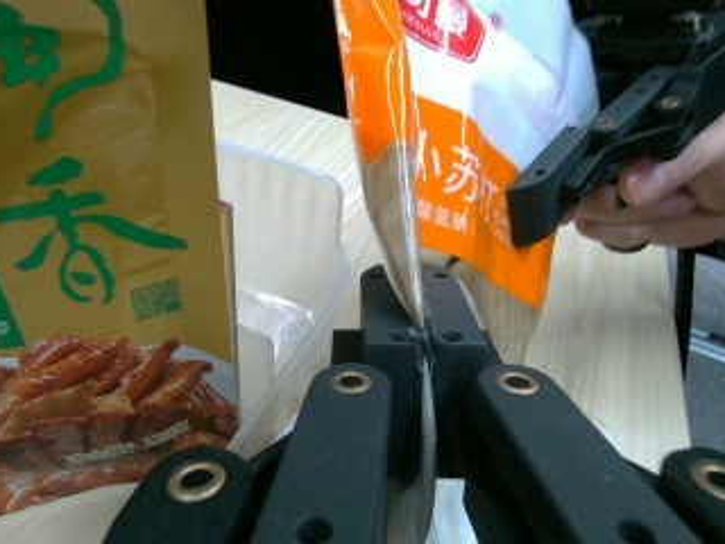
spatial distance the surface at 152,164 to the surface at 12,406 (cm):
9.8
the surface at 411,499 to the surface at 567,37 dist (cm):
16.8
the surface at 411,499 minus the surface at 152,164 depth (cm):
-4.9
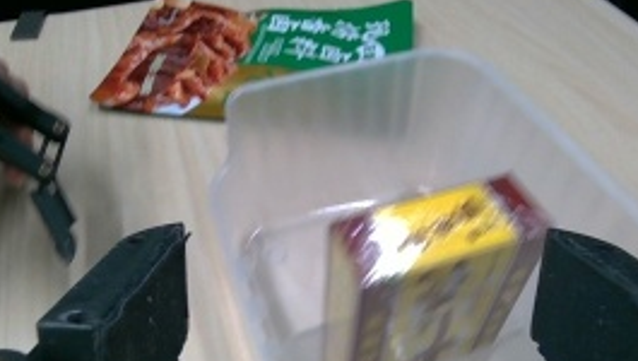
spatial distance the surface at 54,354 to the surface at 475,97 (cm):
23.9
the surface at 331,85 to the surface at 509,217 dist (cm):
13.7
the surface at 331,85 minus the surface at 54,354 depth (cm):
19.7
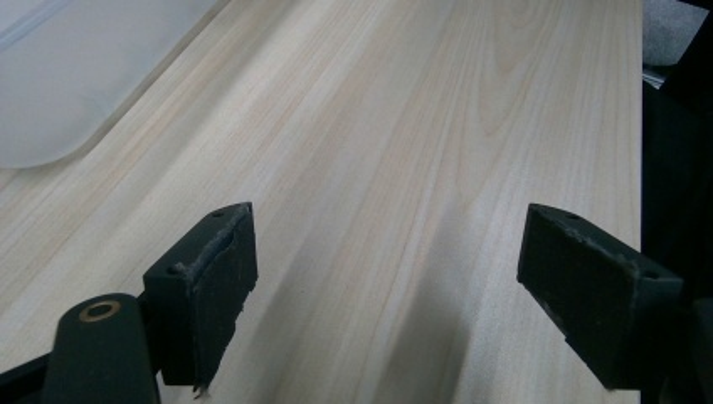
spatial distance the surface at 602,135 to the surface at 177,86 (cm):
19.3
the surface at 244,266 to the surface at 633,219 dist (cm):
15.4
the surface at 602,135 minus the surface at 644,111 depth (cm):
-8.6
